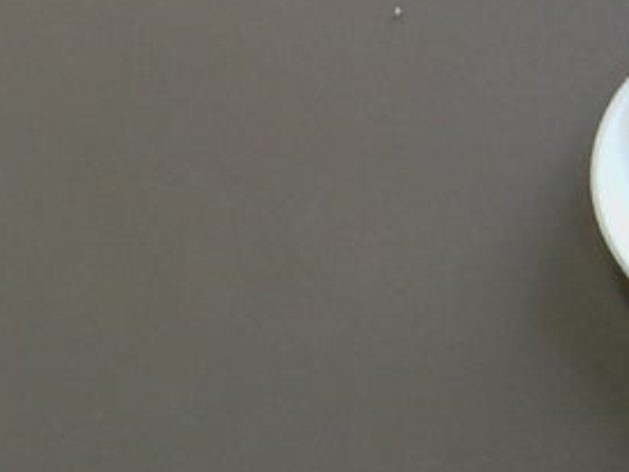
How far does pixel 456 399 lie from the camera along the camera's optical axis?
0.260 meters

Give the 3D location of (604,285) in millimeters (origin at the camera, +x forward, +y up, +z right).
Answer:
(252, -11, 67)

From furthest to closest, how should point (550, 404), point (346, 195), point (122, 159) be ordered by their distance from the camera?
1. point (122, 159)
2. point (346, 195)
3. point (550, 404)

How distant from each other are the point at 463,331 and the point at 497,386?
0.049 feet

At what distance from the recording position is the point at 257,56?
11.25 inches

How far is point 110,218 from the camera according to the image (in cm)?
29.4

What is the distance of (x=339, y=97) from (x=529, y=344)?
3.09 inches

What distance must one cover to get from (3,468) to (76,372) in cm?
3.4

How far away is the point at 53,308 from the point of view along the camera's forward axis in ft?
0.971

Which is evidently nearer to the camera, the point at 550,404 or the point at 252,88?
the point at 550,404

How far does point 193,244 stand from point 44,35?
0.081 meters

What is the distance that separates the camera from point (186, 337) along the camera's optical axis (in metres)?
0.283

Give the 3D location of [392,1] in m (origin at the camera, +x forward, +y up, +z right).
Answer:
(0.275, 0.062, 0.020)

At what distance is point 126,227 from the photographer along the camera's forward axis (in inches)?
11.49

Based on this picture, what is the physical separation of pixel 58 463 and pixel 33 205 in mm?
73

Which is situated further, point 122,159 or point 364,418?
point 122,159

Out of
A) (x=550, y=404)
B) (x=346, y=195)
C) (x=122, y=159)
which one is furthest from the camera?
(x=122, y=159)

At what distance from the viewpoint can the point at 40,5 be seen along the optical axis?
0.309 meters

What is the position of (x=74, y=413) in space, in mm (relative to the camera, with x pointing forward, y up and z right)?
(290, -48, -66)

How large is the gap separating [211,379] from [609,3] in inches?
5.43

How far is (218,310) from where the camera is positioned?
0.281 meters

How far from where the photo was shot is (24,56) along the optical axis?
1.014 ft

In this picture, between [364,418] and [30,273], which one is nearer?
[364,418]
